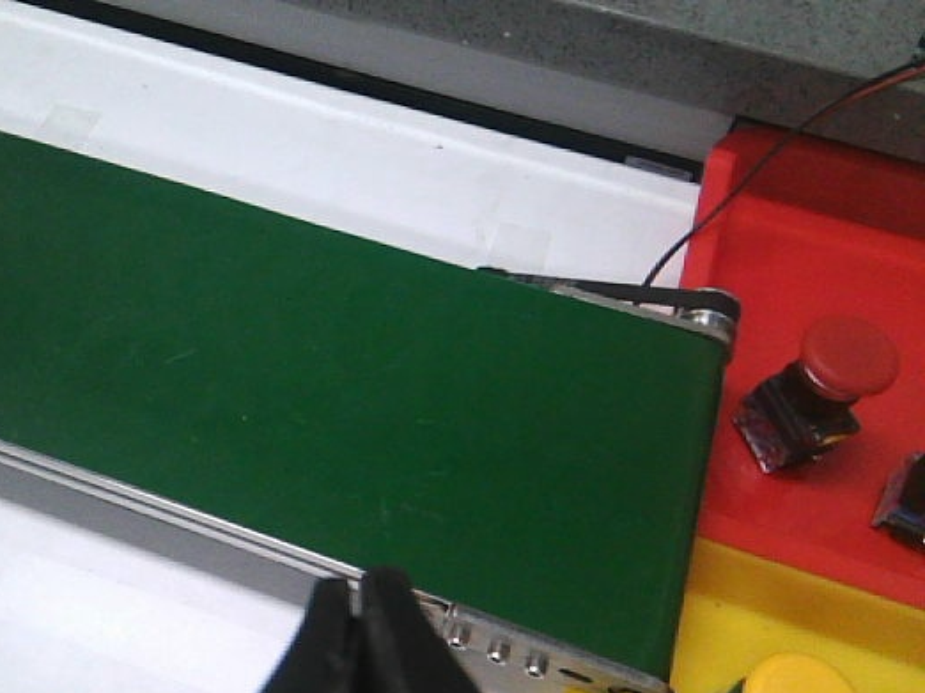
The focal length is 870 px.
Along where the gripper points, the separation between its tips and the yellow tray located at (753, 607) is 22 centimeters.
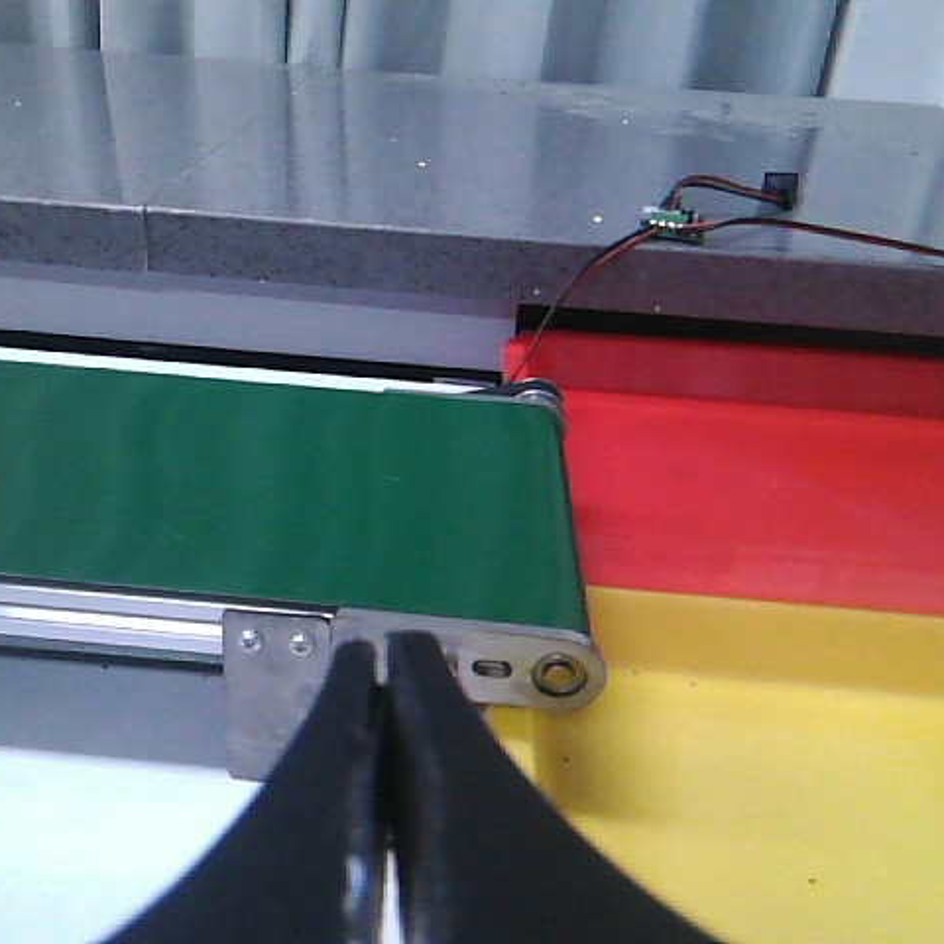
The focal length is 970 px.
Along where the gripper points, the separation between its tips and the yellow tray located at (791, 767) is 18 centimeters.
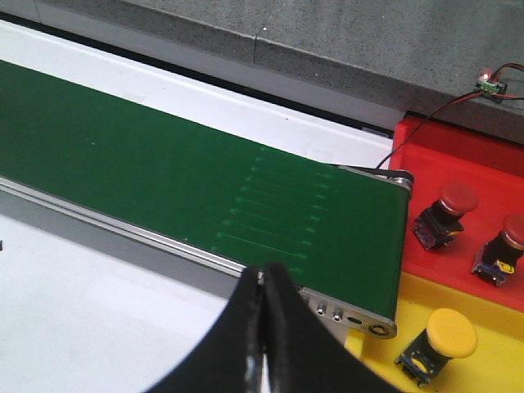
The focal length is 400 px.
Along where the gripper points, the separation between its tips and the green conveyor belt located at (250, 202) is 25 centimeters.
